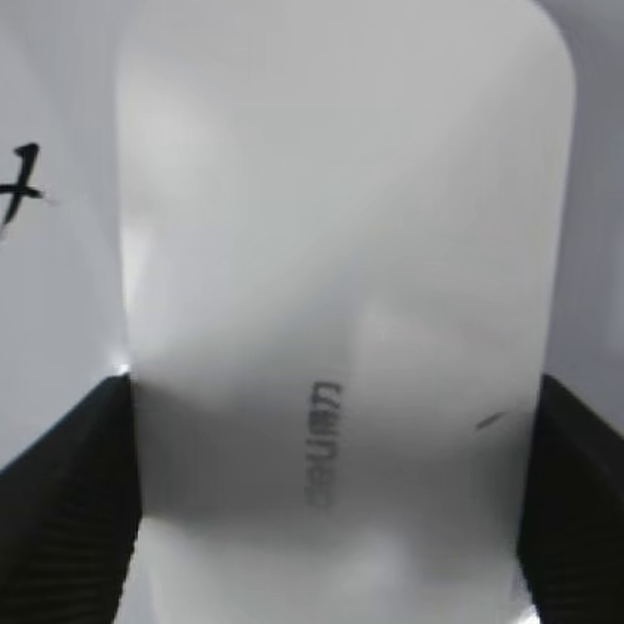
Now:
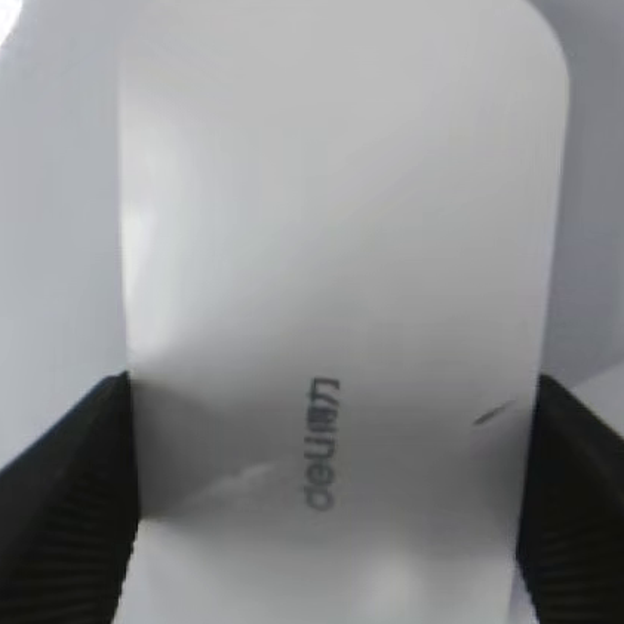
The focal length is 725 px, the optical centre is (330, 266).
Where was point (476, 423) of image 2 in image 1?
moved
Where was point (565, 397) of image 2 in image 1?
on the gripper
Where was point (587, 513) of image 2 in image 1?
on the gripper
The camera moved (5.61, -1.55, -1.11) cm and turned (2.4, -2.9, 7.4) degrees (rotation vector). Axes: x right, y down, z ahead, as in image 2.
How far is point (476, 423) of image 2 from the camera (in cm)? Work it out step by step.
Match in image 1: it moved, so can't triangulate
Estimated depth: about 10.5 cm
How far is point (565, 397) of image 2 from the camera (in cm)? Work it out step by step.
Match in image 1: it moves with the camera, so can't triangulate
Estimated depth: about 10.5 cm
